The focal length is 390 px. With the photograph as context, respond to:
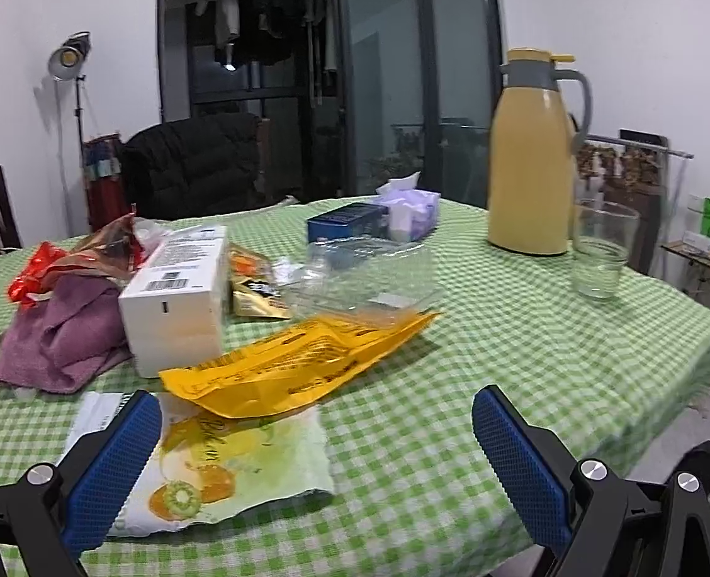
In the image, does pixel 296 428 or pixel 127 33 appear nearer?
pixel 296 428

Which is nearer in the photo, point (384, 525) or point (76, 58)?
point (384, 525)

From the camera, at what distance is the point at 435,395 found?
0.837ft

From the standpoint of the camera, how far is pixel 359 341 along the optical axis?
288mm

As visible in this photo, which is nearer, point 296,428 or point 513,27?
point 296,428

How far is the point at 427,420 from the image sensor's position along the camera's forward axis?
9.11 inches

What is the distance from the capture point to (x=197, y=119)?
1132 millimetres

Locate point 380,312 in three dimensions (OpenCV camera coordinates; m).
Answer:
(0.021, 0.020, 0.321)

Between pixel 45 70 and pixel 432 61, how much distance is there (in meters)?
2.275

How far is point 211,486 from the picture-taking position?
17.4 cm

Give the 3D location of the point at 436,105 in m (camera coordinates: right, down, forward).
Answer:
(0.557, -1.192, 2.312)

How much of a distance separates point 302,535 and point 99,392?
0.198m

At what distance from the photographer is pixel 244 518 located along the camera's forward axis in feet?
0.538

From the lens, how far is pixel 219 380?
0.235 metres

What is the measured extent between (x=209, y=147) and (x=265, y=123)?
8.94 inches

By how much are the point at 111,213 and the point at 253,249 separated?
1.383 metres

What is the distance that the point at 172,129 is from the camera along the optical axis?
109.4cm
